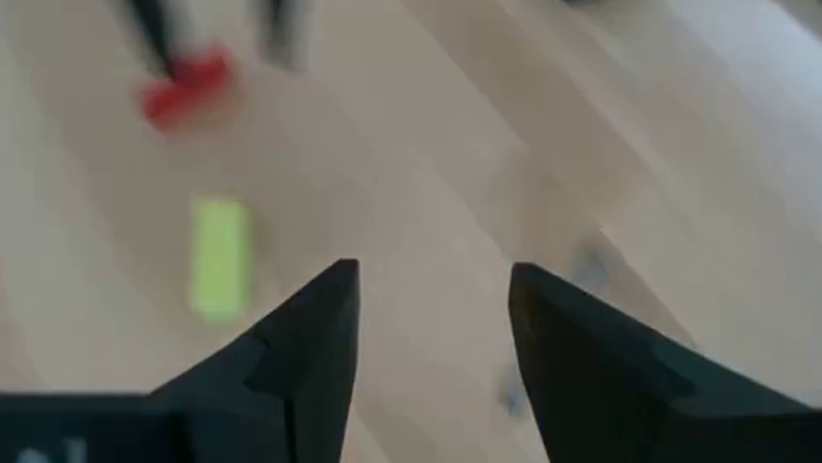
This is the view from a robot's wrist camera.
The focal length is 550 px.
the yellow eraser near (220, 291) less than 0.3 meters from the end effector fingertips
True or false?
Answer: true
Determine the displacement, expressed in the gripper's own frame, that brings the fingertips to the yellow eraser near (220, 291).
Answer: 0.077 meters to the left, 0.056 meters down, 0.102 meters forward
